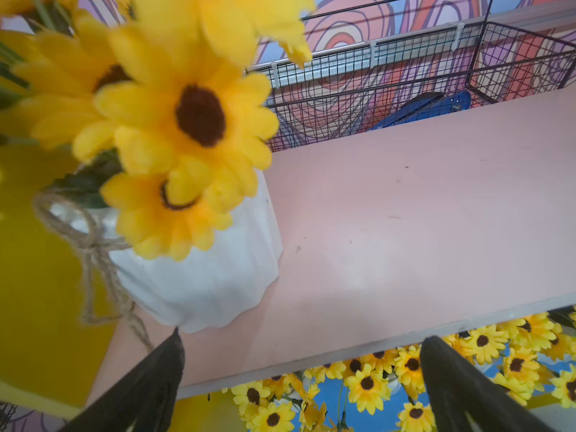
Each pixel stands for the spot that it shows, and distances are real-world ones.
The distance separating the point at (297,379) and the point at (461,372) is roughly 189 mm.
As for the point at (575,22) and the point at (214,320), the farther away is the point at (575,22).
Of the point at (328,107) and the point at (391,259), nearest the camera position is the point at (391,259).
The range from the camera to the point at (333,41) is 381 mm.
